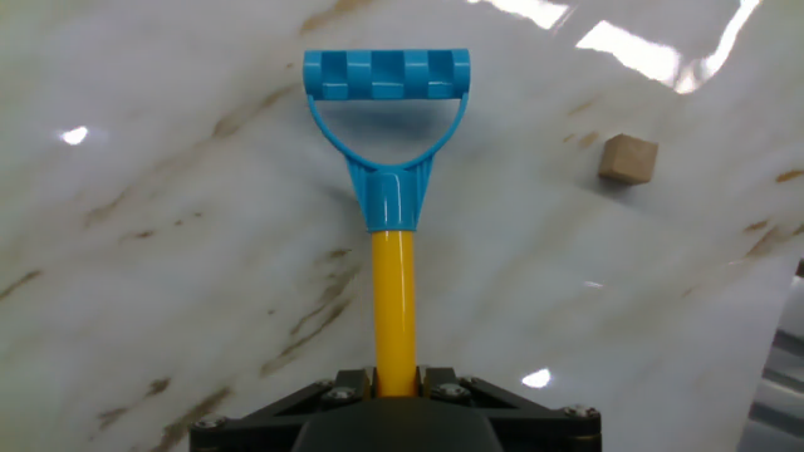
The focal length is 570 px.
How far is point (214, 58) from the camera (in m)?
0.28
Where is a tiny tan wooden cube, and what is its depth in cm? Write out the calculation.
Location: (630, 152)
Edges: (603, 153), (654, 166)
Apparent span = √((654 - 603)² + (166 - 153)²) = 53 px
True span ≈ 2.5 cm
Distance from the camera = focal length × true span / apparent span = 570 × 2.5 / 53 = 26.9 cm
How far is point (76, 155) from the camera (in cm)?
27.9
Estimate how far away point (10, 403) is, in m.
0.27
